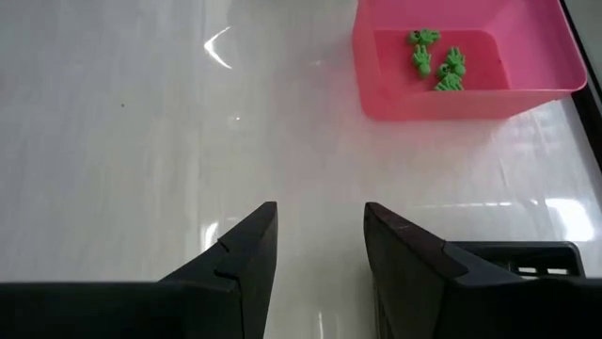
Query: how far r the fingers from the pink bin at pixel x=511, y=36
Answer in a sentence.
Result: The pink bin at pixel x=511, y=36 lies roughly 342 mm from the fingertips.
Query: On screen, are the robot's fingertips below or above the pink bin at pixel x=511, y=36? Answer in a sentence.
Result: The robot's fingertips appear below the pink bin at pixel x=511, y=36 in the image.
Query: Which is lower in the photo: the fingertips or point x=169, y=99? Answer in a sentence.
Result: The fingertips are lower in the photo.
